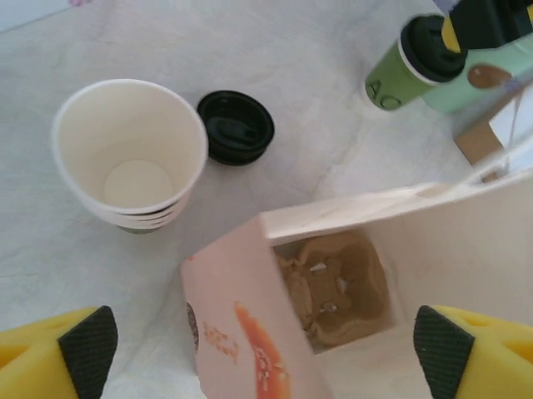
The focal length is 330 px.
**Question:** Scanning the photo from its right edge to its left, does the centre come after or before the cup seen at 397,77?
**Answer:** after

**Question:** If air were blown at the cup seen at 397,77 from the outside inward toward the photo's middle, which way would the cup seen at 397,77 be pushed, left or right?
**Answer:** left

